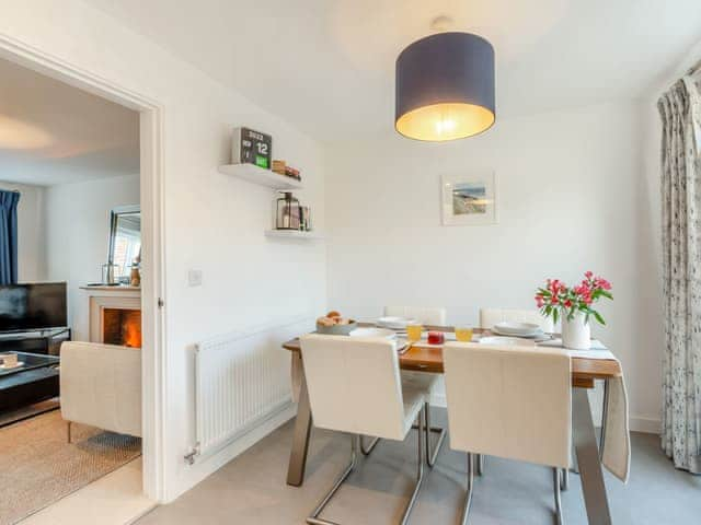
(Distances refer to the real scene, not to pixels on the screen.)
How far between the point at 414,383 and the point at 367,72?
6.24ft

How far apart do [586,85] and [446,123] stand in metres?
1.31

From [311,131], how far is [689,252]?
2.78 meters

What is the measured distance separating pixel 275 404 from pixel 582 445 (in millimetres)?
1961

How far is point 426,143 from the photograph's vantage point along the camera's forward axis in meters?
3.25

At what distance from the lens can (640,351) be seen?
8.81 feet

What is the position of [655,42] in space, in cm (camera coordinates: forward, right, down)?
(200, 164, -119)

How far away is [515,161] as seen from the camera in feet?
9.83

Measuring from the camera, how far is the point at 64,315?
4.55 metres

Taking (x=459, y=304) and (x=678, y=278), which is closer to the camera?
(x=678, y=278)

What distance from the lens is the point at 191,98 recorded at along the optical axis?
2160 mm

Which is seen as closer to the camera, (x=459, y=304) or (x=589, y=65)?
(x=589, y=65)

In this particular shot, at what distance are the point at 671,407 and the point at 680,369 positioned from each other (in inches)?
10.3

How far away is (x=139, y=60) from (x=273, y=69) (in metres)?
0.72

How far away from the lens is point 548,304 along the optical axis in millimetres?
1944

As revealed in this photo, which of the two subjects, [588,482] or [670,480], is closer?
[588,482]

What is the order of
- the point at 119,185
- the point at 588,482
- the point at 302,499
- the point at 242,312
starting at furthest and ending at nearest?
the point at 119,185 → the point at 242,312 → the point at 302,499 → the point at 588,482

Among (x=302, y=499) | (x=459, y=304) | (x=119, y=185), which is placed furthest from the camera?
(x=119, y=185)

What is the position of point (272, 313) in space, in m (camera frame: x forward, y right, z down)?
(2.86, -0.60, 0.39)

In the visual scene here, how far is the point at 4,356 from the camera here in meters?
3.26

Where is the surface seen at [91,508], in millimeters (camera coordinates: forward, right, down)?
(1896, -1316, 1249)

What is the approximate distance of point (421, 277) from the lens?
3289 millimetres

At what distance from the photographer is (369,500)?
1.93 m
